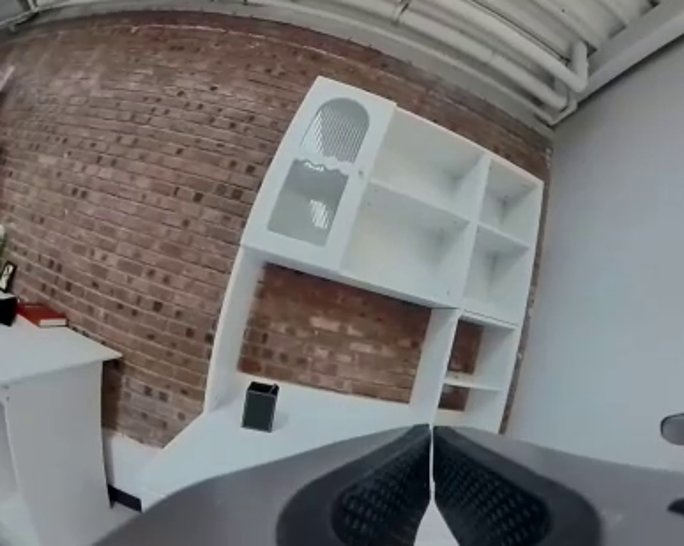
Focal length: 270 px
distance pixel (621, 117) to pixel (311, 416) (meters):
2.008
depth at pixel (216, 315) (meters):
1.114
estimated depth of pixel (624, 359) (meters):
0.566
pixel (197, 410) z-depth (meters):
1.062
pixel (621, 117) depth (from camera) (meters):
0.776
depth at pixel (232, 189) (meters):
1.177
